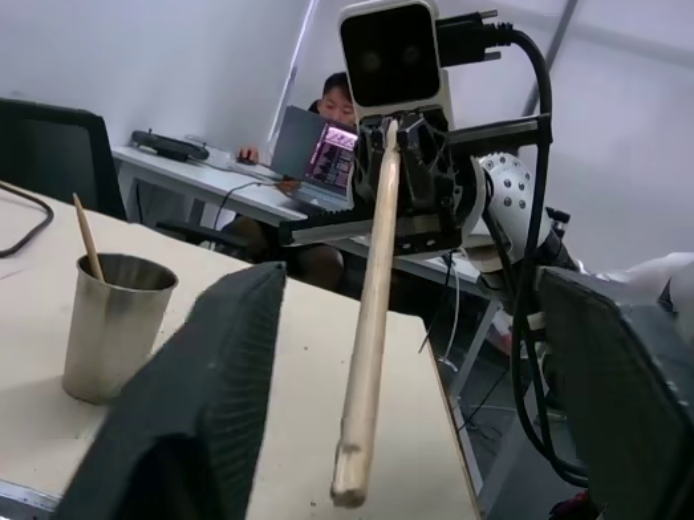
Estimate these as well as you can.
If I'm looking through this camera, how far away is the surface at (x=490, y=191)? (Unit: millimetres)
315 millimetres.
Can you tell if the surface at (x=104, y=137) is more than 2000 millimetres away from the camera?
No.
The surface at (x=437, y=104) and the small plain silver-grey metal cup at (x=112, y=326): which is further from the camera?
The small plain silver-grey metal cup at (x=112, y=326).
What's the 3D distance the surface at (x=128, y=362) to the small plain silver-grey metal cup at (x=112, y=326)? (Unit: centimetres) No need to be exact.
3 centimetres.
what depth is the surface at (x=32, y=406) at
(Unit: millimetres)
331 millimetres.
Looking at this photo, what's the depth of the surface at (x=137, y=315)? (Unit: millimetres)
343 millimetres.
